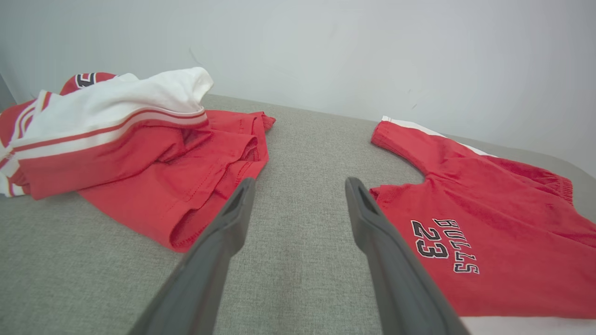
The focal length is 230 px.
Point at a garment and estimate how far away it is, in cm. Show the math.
Pixel: (125, 142)
Endpoints: (108, 215), (154, 76)
Apparent size = sqrt((154 - 108)**2 + (215 - 76)**2) = 146 px
Physical size ~ 12.0 cm
Distance = focal length * physical size / apparent size = 230 * 12.0 / 146 = 18.9 cm
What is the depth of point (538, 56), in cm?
51.2
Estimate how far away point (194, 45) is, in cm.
50.9
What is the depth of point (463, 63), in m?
0.527
